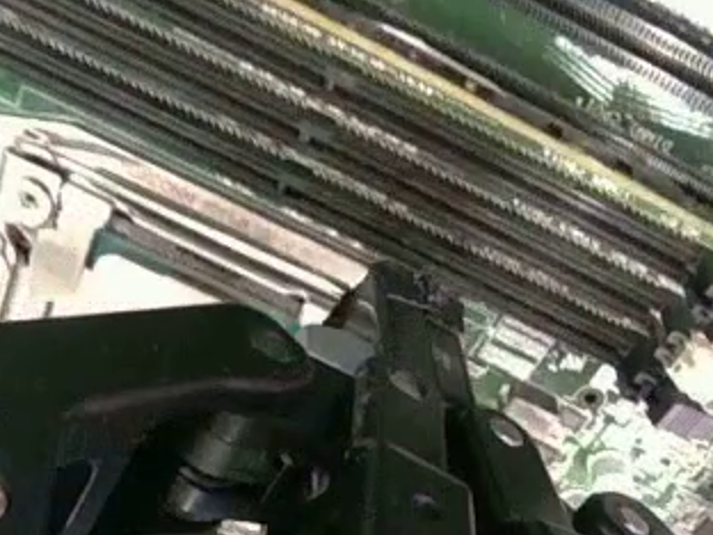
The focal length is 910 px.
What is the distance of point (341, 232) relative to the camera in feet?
0.550

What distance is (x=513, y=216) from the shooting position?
16.2 cm

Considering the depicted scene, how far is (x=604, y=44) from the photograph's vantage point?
14.2 centimetres

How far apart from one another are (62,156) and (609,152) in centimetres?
9.7

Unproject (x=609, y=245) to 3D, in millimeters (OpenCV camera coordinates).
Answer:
(44, -3, 161)

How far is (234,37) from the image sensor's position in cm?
15.3

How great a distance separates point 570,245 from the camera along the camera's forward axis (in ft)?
0.532

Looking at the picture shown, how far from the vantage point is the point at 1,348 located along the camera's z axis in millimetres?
85

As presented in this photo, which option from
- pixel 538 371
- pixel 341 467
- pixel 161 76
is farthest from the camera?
pixel 538 371

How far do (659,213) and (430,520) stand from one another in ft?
0.299

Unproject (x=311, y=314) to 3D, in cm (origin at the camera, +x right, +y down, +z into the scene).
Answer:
(-0.8, 0.9, 17.3)

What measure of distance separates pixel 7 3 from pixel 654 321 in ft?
0.407

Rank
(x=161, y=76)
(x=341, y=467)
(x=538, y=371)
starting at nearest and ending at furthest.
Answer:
(x=341, y=467) → (x=161, y=76) → (x=538, y=371)

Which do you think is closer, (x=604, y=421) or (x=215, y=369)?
(x=215, y=369)

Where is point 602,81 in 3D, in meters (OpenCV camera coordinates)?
(0.039, -0.030, 0.151)

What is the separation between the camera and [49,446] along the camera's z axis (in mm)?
76

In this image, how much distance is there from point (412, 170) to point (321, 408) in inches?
2.42

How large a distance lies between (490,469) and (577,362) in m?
0.071

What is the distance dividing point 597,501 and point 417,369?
0.029 m

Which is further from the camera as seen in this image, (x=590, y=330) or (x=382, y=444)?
(x=590, y=330)

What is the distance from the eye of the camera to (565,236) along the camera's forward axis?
0.162 metres

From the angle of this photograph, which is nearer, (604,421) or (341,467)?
(341,467)

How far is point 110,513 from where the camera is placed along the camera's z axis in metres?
0.097
